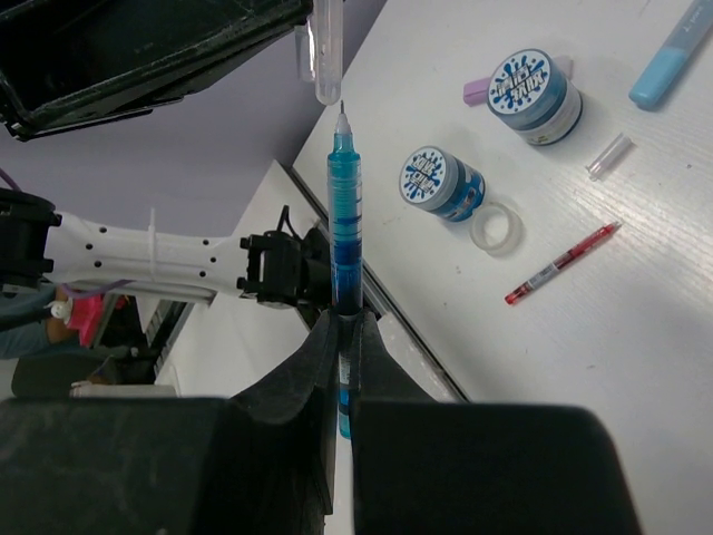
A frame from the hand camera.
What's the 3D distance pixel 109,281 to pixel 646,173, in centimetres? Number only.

55.8

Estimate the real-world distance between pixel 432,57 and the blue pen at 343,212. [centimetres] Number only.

52.2

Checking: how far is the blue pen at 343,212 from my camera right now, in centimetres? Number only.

11.8

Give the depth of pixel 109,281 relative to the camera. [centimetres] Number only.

50.1

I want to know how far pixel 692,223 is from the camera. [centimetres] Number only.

33.5

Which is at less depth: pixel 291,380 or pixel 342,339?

pixel 291,380

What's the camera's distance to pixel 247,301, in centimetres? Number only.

77.5

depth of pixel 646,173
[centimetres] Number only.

36.4

